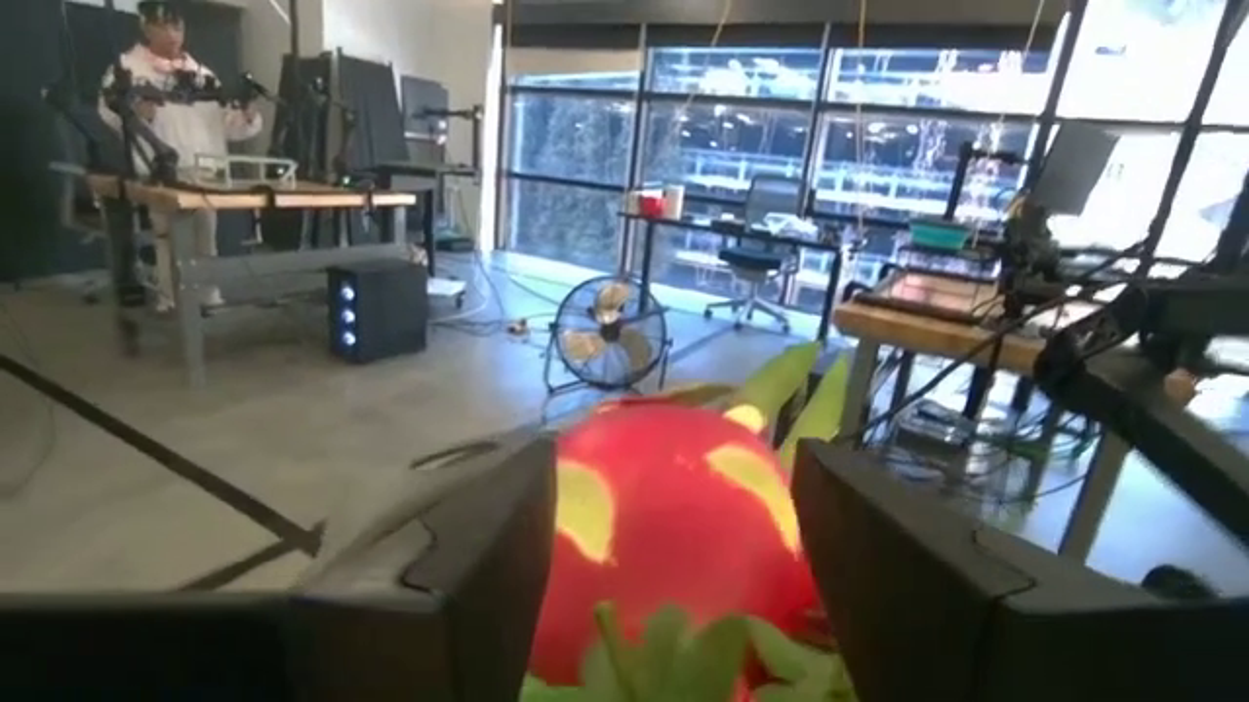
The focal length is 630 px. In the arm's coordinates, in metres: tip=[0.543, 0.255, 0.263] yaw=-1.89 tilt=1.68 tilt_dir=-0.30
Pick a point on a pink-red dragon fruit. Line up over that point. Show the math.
Pink-red dragon fruit: at (674, 515)
Spot straight below the gripper: (671, 604)
Offset right in the picture ≈ 0.001 m
Offset up in the picture ≈ 0.016 m
Picture right, in the arm's axes = (cos(yaw), sin(yaw)) = (cos(-1.89), sin(-1.89)) = (-0.314, -0.949)
Picture up, in the arm's axes = (-sin(yaw), cos(yaw)) = (0.949, -0.314)
Move = offset right × picture right + offset up × picture up = 0.001 × (-0.314, -0.949) + 0.016 × (0.949, -0.314) = (0.015, -0.006) m
Target = tip + move = (0.543, 0.255) + (0.015, -0.006) = (0.558, 0.249) m
Length of the move = √(0.015² + (-0.006)²) = 0.016 m
Already lined up (within 0.02 m)? 0.016 < 0.02, so yes
